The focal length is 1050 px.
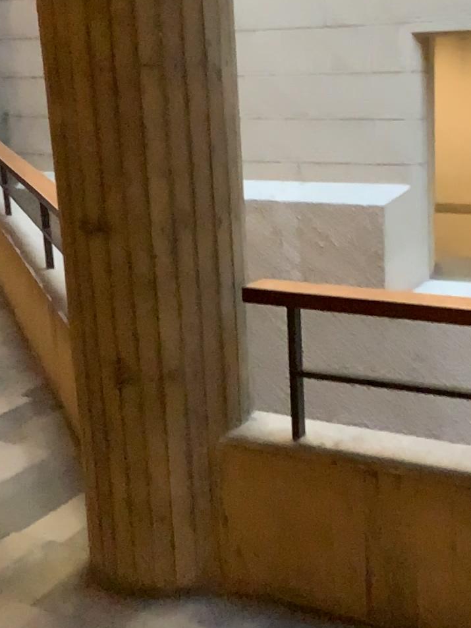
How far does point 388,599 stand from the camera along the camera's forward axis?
288 cm

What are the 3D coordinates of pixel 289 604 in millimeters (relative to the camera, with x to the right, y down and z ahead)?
(156, 834, 3050)

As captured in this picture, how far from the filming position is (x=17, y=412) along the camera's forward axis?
4616 millimetres

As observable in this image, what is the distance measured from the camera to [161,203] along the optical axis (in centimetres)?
282

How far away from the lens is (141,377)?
9.77 feet

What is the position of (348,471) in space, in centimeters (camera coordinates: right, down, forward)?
(31, 43, 288)

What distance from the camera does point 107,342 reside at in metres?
3.01

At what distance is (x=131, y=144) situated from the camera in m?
2.80

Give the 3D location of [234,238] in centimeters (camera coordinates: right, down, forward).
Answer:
(0, -22, 311)

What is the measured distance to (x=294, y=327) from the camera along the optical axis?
2989mm

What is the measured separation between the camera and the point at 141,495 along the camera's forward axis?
10.1ft

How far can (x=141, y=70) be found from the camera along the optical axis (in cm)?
273
